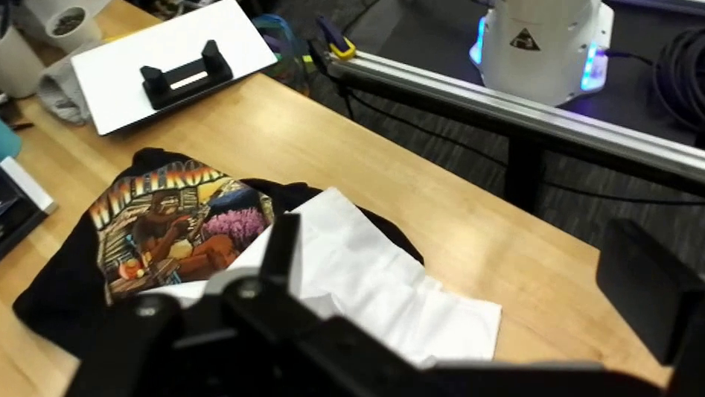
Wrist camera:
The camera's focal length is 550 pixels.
Estimate the camera's range to the white board at pixel column 175, row 45. In cm, please. A rough figure will do. Say it as you would aloud. Eighty-eight centimetres.
how far away is pixel column 481, row 64 from pixel column 552, row 317
In cm, please. A rough figure will do. Say it as you would aloud. Thirty-five centimetres.
Checking: how far is the black handle at pixel column 187, row 83 from the white board at pixel column 175, row 45, in cm? A rough figure will do. Say it as you would aloud. Nine centimetres.
